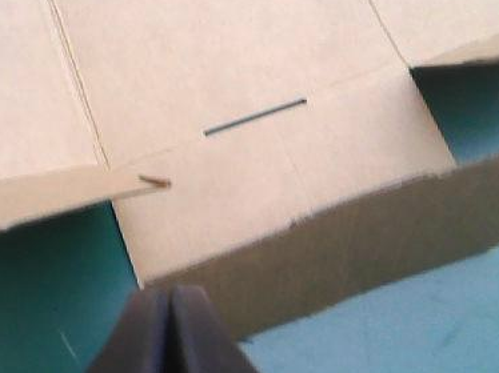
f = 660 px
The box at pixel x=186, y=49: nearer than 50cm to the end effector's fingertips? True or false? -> True.
